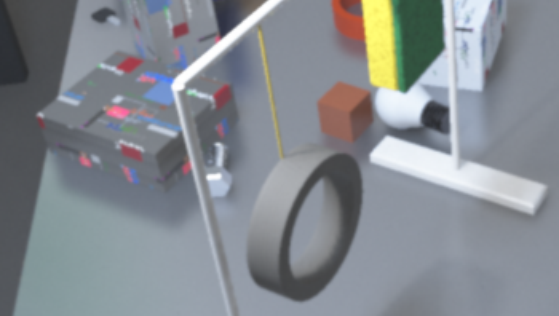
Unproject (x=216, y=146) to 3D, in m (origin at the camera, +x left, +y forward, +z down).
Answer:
(0.057, 0.951, -0.011)

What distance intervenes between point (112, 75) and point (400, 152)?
29.4 cm

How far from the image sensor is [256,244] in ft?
2.072

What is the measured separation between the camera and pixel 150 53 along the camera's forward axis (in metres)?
1.076

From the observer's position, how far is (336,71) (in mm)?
1051

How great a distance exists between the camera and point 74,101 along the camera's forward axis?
987 millimetres

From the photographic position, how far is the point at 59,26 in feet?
8.843

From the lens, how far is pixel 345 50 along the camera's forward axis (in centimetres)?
107.7

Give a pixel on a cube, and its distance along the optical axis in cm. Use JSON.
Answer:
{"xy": [345, 112], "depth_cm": 93.7}

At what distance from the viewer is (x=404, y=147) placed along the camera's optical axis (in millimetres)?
924

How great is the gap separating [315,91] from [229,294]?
0.428 m

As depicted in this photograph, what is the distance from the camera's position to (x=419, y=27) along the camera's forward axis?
27.18 inches

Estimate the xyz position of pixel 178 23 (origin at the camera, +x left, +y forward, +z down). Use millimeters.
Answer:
(102, 1051, -137)
